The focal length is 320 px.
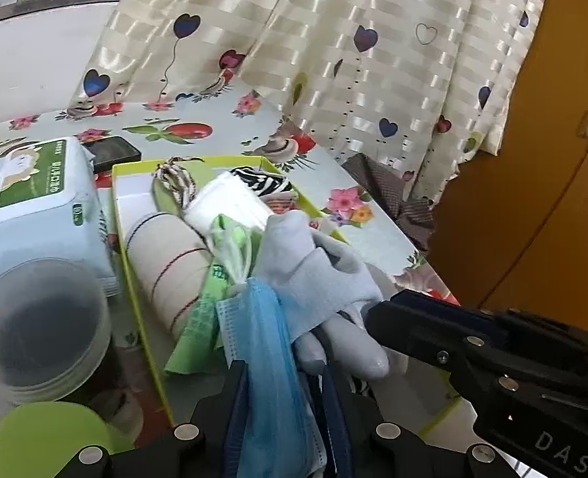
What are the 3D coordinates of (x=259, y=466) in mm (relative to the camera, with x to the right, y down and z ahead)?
(-12, 79, 92)

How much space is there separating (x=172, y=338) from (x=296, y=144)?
1.010ft

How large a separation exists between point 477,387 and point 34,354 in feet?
0.537

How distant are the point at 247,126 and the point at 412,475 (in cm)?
45.6

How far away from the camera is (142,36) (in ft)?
1.282

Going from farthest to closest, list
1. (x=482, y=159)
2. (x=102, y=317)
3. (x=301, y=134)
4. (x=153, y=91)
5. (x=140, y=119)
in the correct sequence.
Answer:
(x=482, y=159) > (x=153, y=91) > (x=140, y=119) > (x=301, y=134) > (x=102, y=317)

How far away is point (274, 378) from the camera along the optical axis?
0.105 metres

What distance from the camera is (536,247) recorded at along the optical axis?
699 millimetres

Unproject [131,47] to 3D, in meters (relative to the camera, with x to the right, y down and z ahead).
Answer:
(-0.246, -0.315, 0.394)

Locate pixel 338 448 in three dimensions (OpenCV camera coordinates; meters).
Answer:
(0.013, 0.058, 0.076)

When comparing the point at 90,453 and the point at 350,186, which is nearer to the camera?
the point at 90,453

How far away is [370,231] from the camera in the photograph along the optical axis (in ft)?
1.026

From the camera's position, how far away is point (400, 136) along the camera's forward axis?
0.750 metres

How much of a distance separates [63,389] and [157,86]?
530mm

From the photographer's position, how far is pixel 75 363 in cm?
9.0

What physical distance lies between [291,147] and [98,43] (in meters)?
0.367

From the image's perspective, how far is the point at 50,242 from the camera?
0.136 m

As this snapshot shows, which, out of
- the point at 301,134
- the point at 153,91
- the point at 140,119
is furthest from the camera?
the point at 153,91

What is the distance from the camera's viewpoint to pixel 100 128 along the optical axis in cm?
38.9

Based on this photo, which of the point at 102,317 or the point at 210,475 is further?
the point at 102,317

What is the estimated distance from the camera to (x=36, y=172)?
158mm

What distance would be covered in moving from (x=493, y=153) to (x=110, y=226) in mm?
926

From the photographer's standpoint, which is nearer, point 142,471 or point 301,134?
point 142,471
